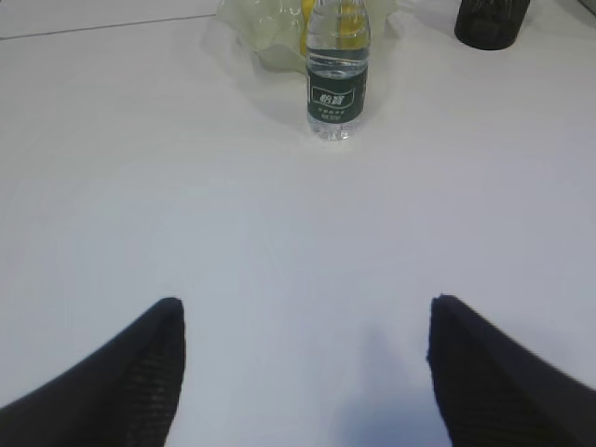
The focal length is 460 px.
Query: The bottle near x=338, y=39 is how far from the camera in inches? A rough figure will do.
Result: 16
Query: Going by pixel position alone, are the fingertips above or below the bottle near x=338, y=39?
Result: Below.
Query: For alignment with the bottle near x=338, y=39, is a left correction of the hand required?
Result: No.
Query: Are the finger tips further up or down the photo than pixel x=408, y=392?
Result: Up.
